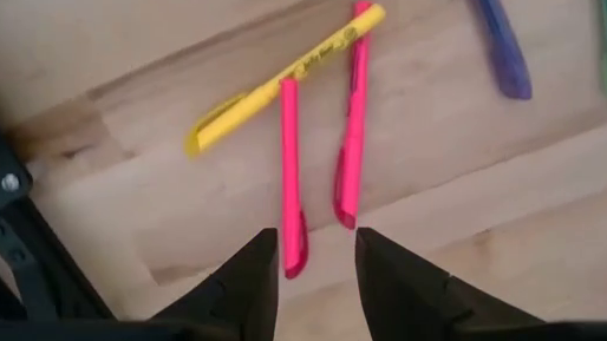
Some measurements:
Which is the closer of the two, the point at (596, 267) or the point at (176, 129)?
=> point at (176, 129)
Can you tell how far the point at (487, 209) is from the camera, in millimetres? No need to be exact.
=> 269
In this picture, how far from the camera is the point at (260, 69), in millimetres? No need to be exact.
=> 224
